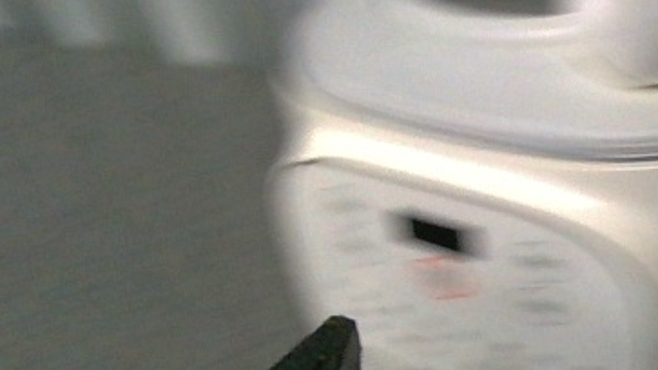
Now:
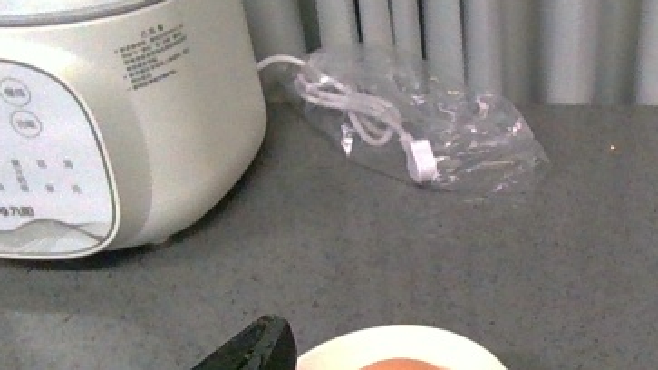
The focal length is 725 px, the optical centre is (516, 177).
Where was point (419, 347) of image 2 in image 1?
out of view
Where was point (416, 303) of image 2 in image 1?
out of view
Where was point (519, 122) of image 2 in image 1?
out of view
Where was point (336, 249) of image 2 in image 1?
out of view
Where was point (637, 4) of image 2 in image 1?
out of view
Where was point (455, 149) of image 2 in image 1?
out of view
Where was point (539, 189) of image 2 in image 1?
out of view
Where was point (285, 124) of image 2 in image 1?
out of view
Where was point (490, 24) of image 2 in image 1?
out of view
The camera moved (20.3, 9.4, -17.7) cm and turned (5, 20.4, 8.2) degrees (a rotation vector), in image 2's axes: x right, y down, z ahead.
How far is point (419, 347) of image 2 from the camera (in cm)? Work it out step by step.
Same point in image 1: out of view, so can't triangulate
Estimated depth ~ 34.9 cm
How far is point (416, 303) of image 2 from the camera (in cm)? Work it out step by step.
Same point in image 1: out of view, so can't triangulate
Estimated depth ~ 43.6 cm
